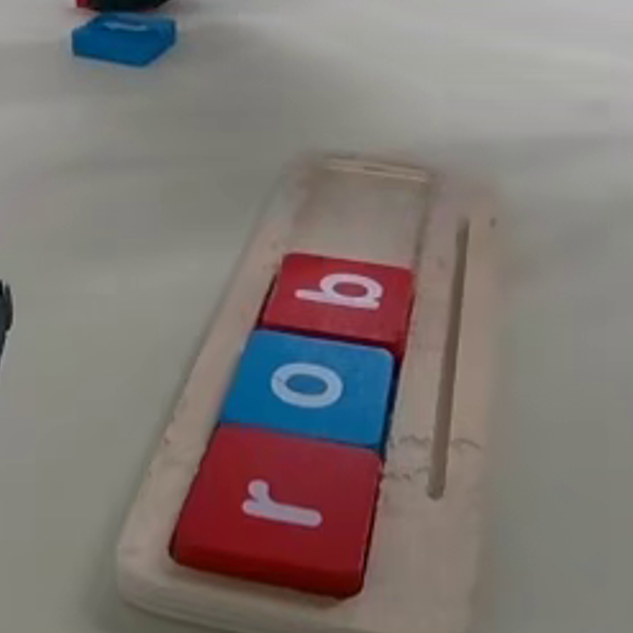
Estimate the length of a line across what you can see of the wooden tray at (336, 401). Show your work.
Actual span ≈ 6.9 cm
Opposite edges: (188, 371), (486, 432)
Span in the image = sqrt((486 - 188)^2 + (432 - 371)^2) = 304 px
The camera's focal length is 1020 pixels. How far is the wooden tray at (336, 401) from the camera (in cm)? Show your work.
Distance = focal length * actual span / span in the image = 1020 * 6.9 / 304 = 23.2 cm
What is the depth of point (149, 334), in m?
0.259
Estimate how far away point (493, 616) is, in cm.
19.1
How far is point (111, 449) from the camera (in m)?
0.222
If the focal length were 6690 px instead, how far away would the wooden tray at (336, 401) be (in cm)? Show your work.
Distance = focal length * actual span / span in the image = 6690 * 6.9 / 304 = 151.8 cm
